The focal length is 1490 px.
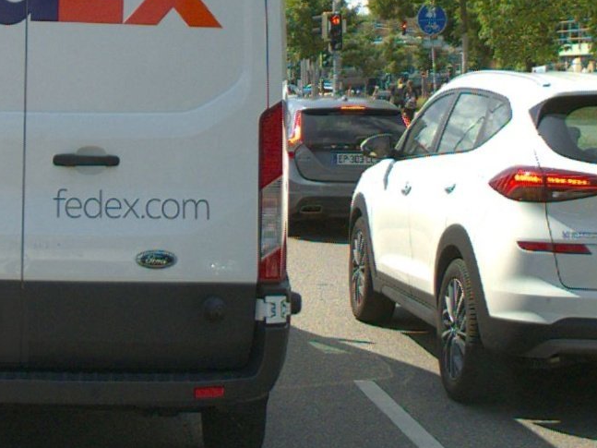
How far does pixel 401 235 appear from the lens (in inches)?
373

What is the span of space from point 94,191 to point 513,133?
3.15 meters

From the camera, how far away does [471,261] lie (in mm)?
7609

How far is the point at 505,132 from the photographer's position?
7795 millimetres

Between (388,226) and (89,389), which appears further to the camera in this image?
(388,226)

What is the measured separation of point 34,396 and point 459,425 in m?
2.69

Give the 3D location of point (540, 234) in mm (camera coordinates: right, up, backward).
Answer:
(1112, -39, -7211)

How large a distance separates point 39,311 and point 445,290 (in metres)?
3.55

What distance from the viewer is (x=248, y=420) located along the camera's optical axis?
5.35 meters

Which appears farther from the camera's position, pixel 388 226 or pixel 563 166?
pixel 388 226

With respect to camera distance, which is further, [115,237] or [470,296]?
[470,296]

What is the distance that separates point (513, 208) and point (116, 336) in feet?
8.73

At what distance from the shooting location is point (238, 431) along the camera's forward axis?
545cm

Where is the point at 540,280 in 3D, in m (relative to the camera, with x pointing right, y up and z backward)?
(1.11, -0.24, -7.26)

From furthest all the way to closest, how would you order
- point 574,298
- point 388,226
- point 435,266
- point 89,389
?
point 388,226, point 435,266, point 574,298, point 89,389

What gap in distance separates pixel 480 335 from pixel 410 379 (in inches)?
32.7

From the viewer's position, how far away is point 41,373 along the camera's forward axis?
5.24 metres

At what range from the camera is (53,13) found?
521 cm

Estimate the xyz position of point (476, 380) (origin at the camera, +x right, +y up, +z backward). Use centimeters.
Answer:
(87, -73, -771)

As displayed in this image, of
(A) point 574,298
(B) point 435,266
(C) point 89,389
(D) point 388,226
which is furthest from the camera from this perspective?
(D) point 388,226

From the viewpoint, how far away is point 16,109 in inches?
205

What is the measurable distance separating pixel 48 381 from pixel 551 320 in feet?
9.50

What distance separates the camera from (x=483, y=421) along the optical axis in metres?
7.37
